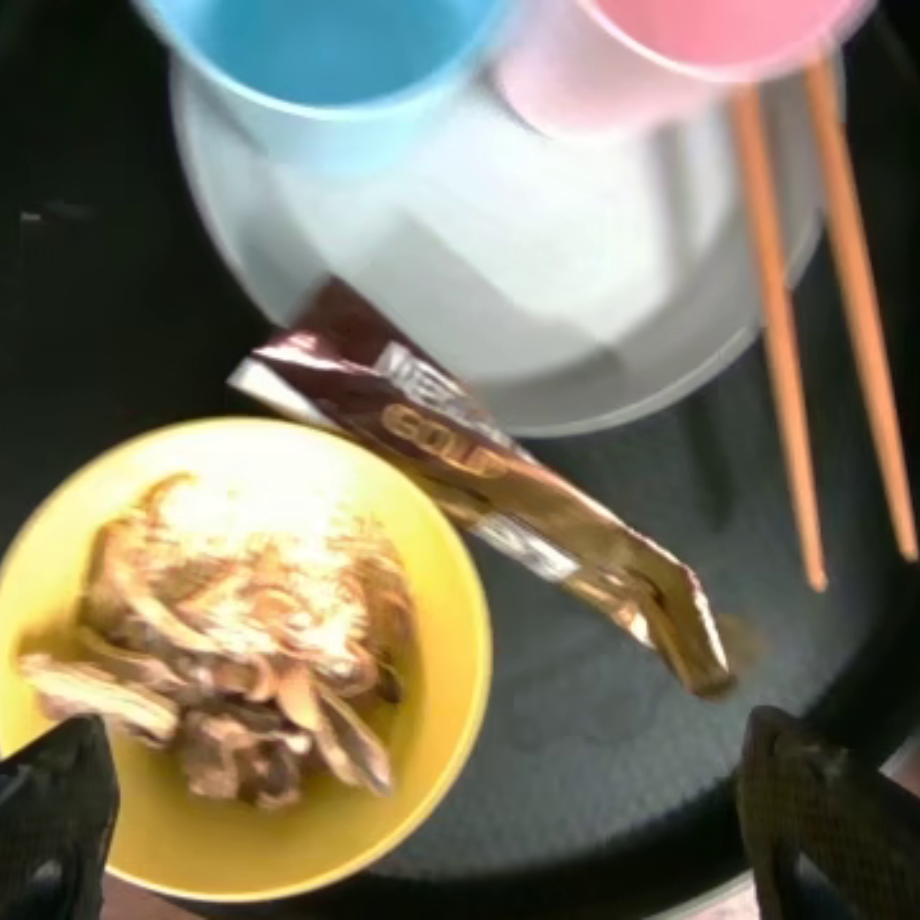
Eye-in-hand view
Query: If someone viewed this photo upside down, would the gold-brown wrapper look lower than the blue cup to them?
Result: no
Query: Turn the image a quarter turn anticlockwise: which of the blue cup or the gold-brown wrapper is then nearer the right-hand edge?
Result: the gold-brown wrapper
